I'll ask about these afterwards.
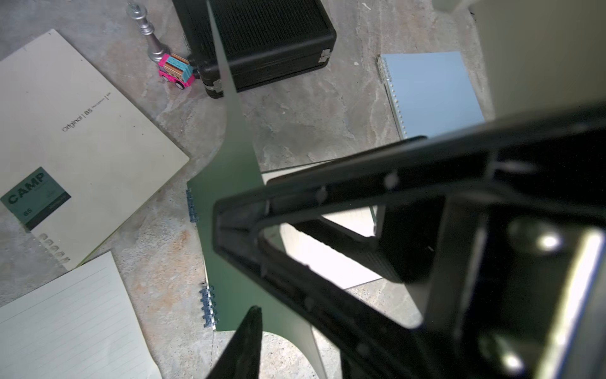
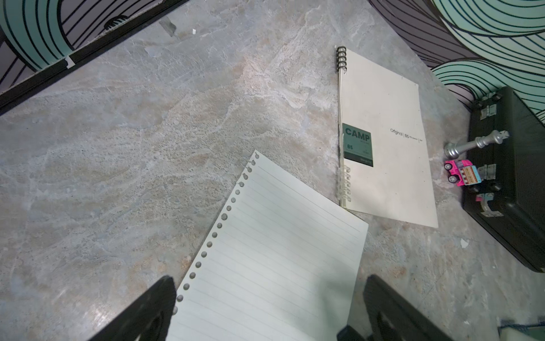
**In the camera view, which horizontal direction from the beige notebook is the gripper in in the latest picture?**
Left.

